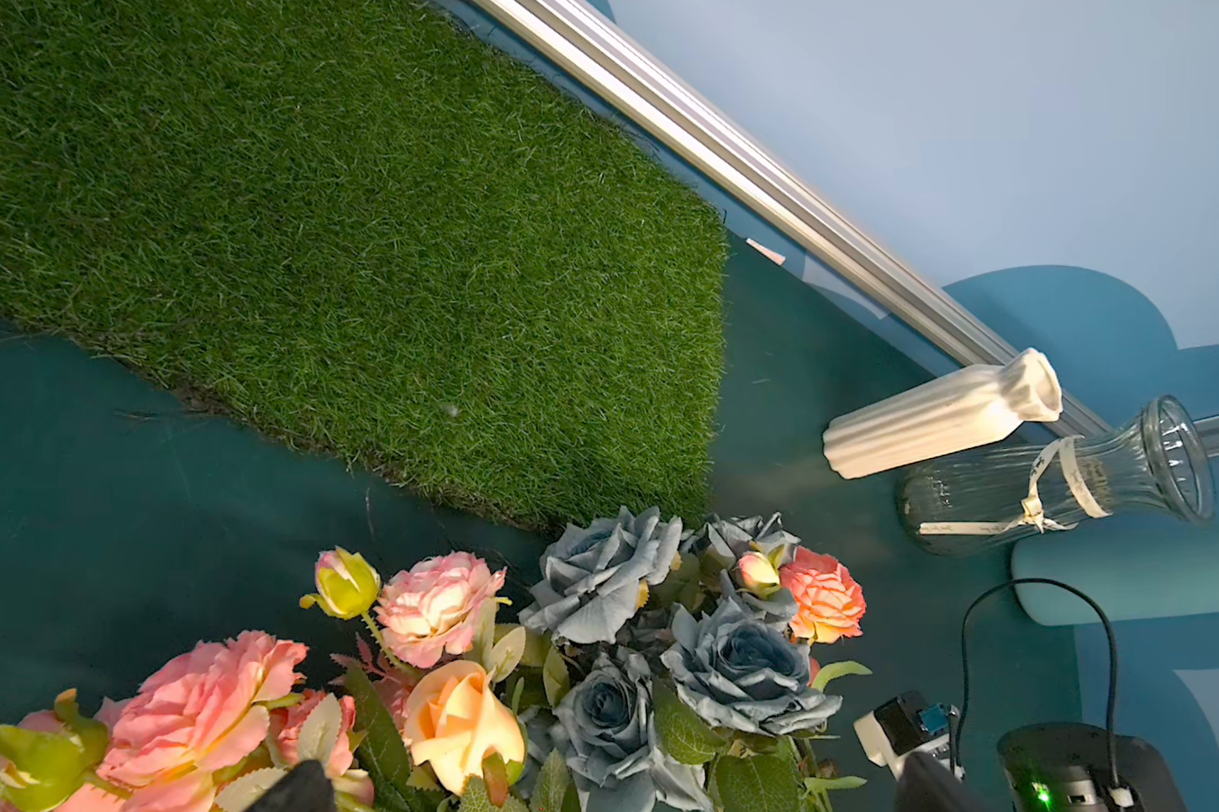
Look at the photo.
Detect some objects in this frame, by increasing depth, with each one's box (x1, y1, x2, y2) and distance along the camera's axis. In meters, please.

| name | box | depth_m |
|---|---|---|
| orange artificial rose | [402, 661, 525, 794] | 0.245 |
| pink artificial flower | [377, 552, 505, 669] | 0.267 |
| blue artificial rose | [661, 593, 842, 736] | 0.275 |
| blue artificial rose | [520, 508, 681, 645] | 0.292 |
| pink artificial flower | [737, 551, 778, 592] | 0.364 |
| pink artificial flower | [779, 546, 865, 643] | 0.389 |
| clear glass vase | [897, 396, 1214, 555] | 0.415 |
| white ribbed vase | [823, 349, 1062, 478] | 0.423 |

